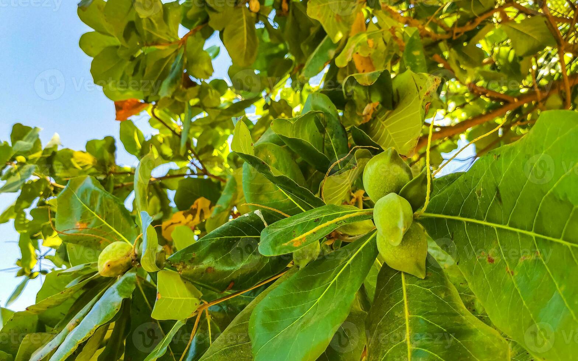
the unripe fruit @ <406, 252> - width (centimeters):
4.0
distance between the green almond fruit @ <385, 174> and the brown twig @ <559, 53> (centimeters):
56.2
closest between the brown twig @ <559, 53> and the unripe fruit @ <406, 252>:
unripe fruit
